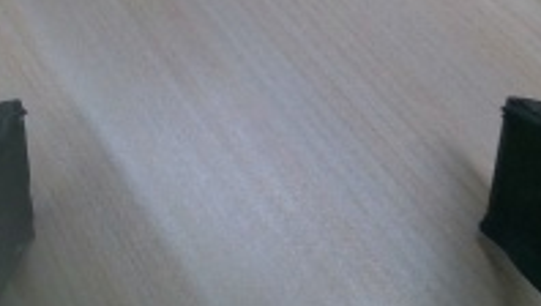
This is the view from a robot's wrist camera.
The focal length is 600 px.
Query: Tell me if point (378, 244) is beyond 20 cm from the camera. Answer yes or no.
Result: No
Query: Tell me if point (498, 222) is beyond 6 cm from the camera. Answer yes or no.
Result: Yes
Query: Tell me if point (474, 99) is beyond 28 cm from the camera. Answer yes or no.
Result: No
